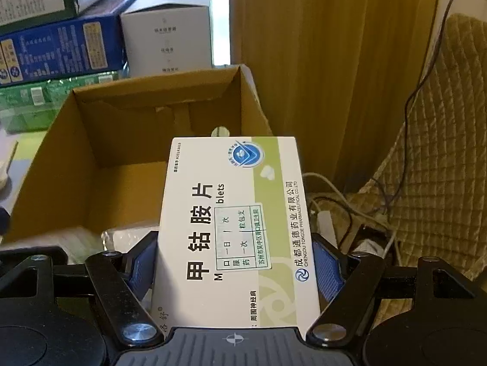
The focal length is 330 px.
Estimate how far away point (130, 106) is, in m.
0.379
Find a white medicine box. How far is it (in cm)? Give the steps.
Location: (235, 229)
Edges: (158, 234), (311, 236)
Size in pixels = √((311 − 158)² + (236 − 234)²) = 153 px
Real size ≈ 6.4 cm
Depth = focal length × real size ÷ size in pixels = 330 × 6.4 ÷ 153 = 13.8 cm
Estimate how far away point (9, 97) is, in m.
0.460
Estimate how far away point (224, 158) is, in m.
0.158
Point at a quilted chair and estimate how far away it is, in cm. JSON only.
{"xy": [472, 143], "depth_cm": 49.2}
